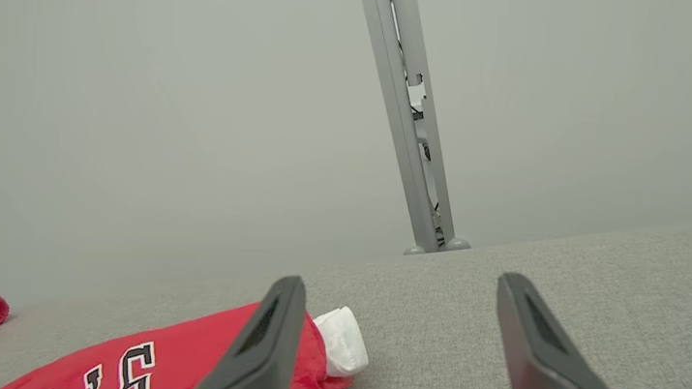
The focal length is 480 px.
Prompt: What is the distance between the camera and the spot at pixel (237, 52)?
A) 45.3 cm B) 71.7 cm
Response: B

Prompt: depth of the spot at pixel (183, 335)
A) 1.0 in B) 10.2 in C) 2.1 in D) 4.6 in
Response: B

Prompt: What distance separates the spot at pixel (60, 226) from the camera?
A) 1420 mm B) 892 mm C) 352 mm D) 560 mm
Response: B

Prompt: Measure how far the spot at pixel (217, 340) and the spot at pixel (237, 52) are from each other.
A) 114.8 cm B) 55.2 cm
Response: B

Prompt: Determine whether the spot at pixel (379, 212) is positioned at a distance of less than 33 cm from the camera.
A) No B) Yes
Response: A

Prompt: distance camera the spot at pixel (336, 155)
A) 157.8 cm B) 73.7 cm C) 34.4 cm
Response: B

